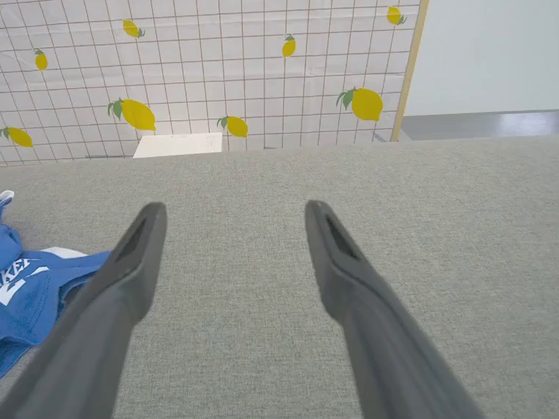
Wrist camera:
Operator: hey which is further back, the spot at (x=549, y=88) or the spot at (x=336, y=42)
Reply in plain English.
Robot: Of the spot at (x=549, y=88) and the spot at (x=336, y=42), the one farther from the camera is the spot at (x=549, y=88).
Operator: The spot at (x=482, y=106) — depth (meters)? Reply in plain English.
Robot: Measured from the camera, the spot at (x=482, y=106) is 1.178 m away.
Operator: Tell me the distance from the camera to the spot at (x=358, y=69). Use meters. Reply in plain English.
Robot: The distance between the lens and the spot at (x=358, y=69) is 0.866 m.
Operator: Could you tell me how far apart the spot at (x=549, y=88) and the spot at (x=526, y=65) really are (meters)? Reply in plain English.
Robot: The segment joining the spot at (x=549, y=88) and the spot at (x=526, y=65) has a length of 0.129 m.
